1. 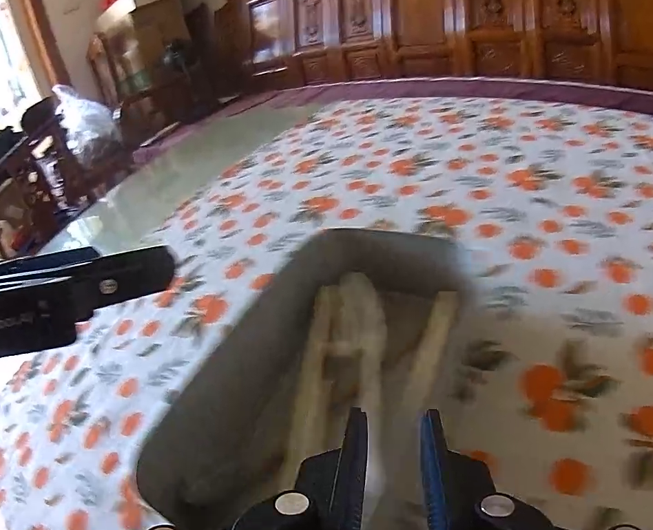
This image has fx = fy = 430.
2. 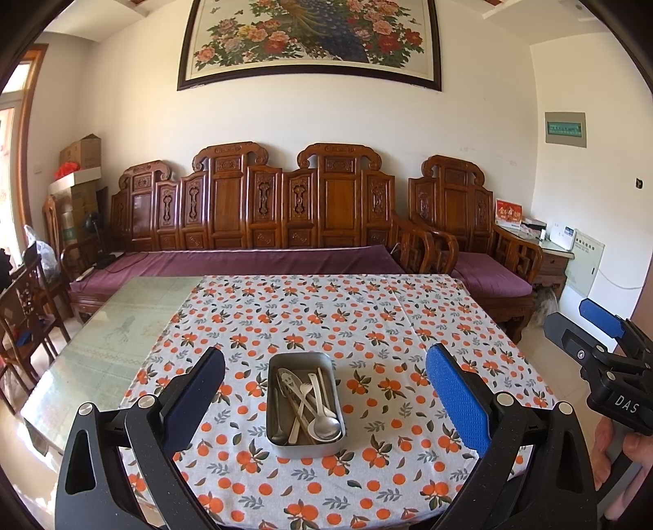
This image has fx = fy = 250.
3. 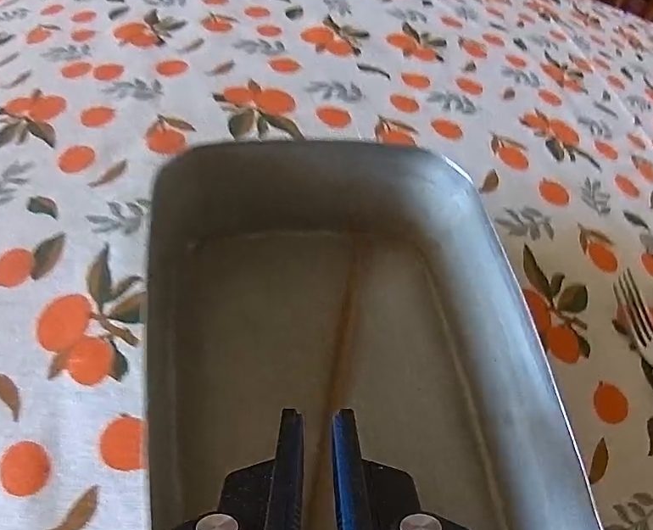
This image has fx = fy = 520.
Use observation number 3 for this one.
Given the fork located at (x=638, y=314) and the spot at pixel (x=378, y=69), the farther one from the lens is the spot at pixel (x=378, y=69).
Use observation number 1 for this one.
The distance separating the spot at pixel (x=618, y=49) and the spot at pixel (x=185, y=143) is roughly 1151 millimeters.
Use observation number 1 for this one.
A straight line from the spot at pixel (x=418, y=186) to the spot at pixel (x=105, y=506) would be 396 millimeters long.
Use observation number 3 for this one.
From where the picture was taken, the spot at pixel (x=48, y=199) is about 230 millimeters away.
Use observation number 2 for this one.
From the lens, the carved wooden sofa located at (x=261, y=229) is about 1495 millimeters away.
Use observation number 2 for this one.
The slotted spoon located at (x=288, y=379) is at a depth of 451 millimeters.
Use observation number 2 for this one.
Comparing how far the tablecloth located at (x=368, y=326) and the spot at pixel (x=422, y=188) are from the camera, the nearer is the tablecloth located at (x=368, y=326).
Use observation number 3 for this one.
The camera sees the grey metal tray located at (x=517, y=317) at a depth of 167 millimeters.
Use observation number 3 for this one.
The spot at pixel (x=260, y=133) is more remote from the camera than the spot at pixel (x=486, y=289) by 94 millimeters.
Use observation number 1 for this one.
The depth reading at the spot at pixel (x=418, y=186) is 424 millimeters.
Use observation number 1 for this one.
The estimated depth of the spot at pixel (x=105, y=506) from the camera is 223 millimeters.
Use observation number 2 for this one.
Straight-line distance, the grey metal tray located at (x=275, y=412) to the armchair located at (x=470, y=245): 1673 millimeters.
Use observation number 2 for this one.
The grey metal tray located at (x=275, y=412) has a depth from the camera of 405 millimeters.
